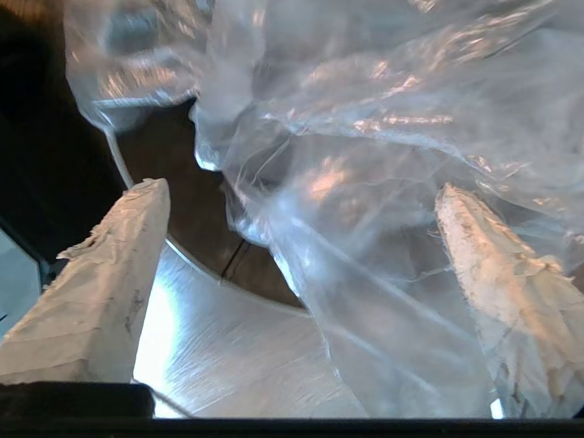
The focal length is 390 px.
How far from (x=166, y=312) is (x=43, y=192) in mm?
453

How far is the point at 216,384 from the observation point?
2.892ft

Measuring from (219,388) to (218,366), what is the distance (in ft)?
0.232

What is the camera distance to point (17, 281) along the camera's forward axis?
432 millimetres

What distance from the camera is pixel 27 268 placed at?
42.0 centimetres

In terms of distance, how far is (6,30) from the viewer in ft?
1.481

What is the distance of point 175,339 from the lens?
0.846 metres

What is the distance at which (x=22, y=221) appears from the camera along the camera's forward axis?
1.297ft

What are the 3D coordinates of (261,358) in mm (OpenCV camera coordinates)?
(-65, 290, 809)

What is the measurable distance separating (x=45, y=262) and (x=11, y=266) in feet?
0.115

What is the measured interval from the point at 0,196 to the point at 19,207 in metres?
0.023

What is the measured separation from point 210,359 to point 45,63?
639mm

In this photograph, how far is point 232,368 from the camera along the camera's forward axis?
84.8cm

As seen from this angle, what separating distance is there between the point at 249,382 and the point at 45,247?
0.574m

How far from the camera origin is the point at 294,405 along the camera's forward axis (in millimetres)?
847

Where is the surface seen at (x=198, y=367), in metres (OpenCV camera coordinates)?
(-0.212, 0.333, 0.868)

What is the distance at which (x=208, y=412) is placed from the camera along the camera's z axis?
0.921 meters

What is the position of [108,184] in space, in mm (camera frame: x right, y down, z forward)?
(-271, -51, 563)
